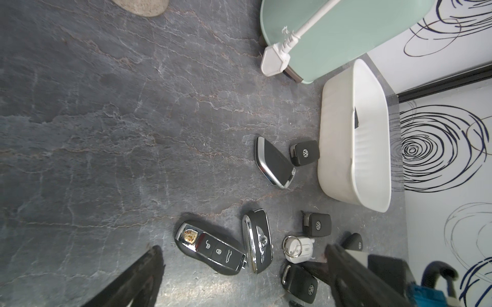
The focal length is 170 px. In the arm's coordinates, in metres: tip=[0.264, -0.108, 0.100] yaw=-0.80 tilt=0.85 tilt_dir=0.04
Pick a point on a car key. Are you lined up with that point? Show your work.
Car key: pixel (202, 243)
Where the gripper would land if it went straight down: (190, 222)
Error right in the picture ≈ 0.009 m
Error up in the picture ≈ -0.018 m
Picture right, in the arm's axes = (cos(yaw), sin(yaw)) = (cos(-0.80), sin(-0.80)) = (0.697, -0.717)
Picture up, in the arm's axes = (-sin(yaw), cos(yaw)) = (0.717, 0.697)
Move = error right * picture right + error up * picture up = 0.009 * (0.697, -0.717) + (-0.018) * (0.717, 0.697) = (-0.007, -0.019) m
Goal = tip + move = (0.264, -0.108) + (-0.007, -0.019) = (0.257, -0.127) m
Distance to move = sqrt((-0.007)^2 + (-0.019)^2) = 0.02025 m
Lined up (within 0.02 m)? 0.02025 >= 0.02, so no
